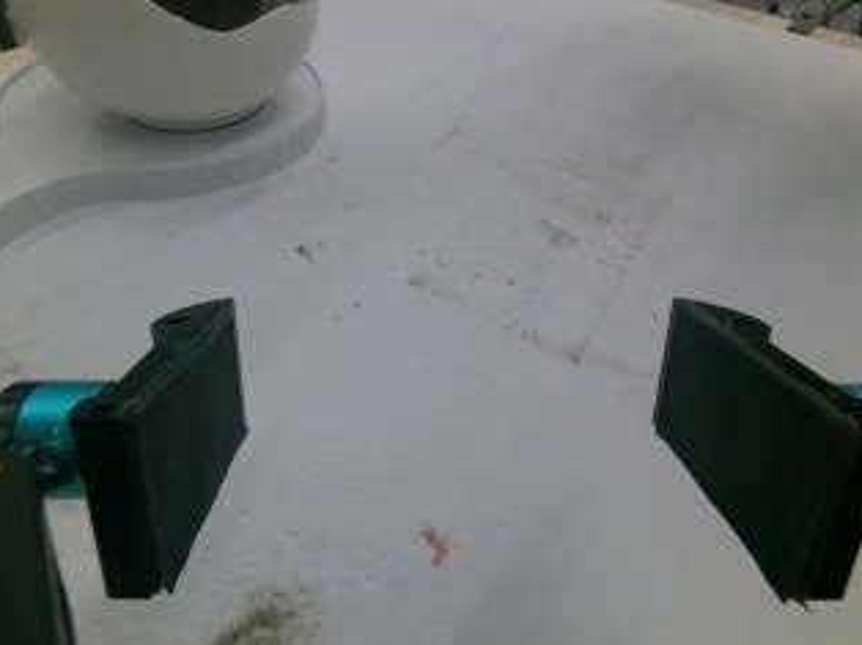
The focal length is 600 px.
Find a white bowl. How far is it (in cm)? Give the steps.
Location: (182, 75)
Edge pixels: (48, 65), (297, 65)
Size in the image = 297 - 48 = 249 px
Actual size ≈ 10.8 cm
Distance = focal length · actual size / size in the image = 600 · 10.8 / 249 = 26.0 cm
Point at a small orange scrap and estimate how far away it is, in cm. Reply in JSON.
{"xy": [440, 542], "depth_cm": 16.9}
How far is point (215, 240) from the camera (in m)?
0.255
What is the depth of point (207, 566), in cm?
15.9
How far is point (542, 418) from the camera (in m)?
0.202
